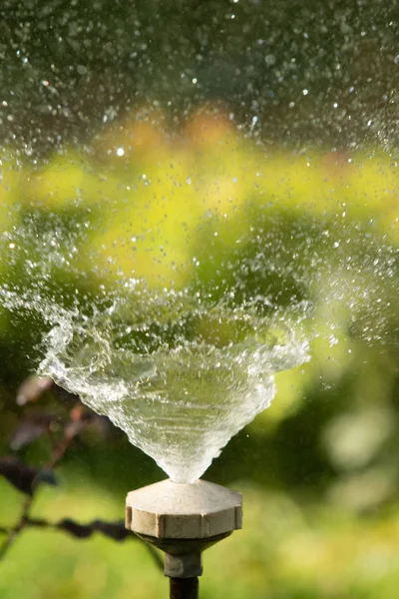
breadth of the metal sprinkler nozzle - 5.0 cm.
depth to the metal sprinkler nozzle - 50.1 cm.
